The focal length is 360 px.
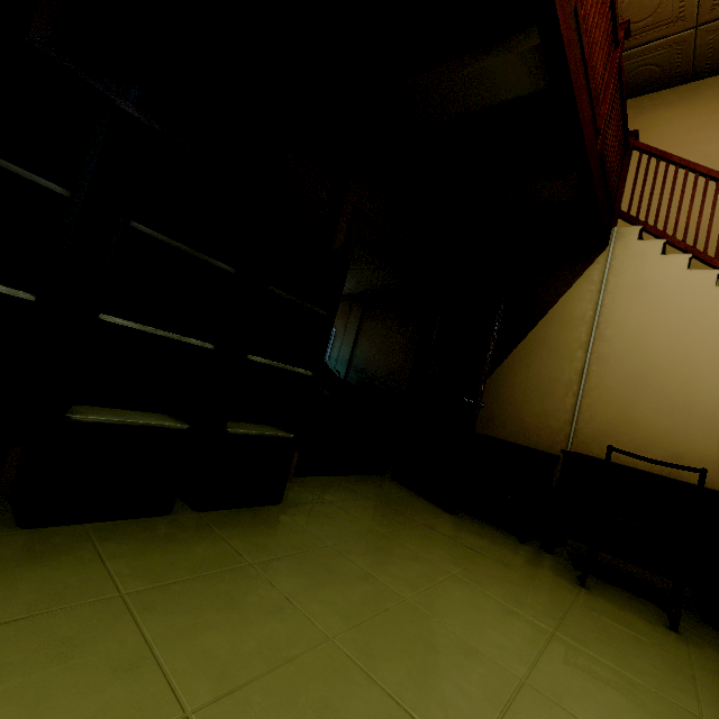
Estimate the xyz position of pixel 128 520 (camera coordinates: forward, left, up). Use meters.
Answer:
(1.65, 1.06, -0.74)

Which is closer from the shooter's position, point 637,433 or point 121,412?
point 121,412

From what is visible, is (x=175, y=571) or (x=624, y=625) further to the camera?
(x=624, y=625)

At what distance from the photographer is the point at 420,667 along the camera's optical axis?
121 centimetres

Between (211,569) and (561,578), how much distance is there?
2.19 m

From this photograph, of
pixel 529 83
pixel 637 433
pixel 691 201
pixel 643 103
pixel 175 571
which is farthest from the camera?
pixel 643 103

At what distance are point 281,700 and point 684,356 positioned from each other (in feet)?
12.0

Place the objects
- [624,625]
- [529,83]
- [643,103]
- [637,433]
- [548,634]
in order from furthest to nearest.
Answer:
1. [643,103]
2. [637,433]
3. [529,83]
4. [624,625]
5. [548,634]

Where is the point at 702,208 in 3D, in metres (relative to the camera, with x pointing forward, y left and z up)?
(3.18, -3.03, 1.34)

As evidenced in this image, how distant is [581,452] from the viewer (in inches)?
128

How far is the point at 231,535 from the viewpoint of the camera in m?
1.76

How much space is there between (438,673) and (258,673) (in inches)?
23.7

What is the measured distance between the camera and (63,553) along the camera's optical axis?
4.29 feet

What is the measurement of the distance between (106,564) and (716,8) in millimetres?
7085

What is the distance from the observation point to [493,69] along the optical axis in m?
2.06

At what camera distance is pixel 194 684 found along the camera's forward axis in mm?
935

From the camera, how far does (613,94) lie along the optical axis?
2.91 metres

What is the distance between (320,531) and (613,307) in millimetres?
3259

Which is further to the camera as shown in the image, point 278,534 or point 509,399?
point 509,399

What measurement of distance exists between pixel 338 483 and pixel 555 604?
5.80 ft

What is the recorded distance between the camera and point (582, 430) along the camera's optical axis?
3.29 meters

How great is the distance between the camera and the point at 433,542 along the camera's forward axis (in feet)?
7.80

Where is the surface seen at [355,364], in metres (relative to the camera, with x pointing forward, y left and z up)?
(7.46, 0.08, -0.10)
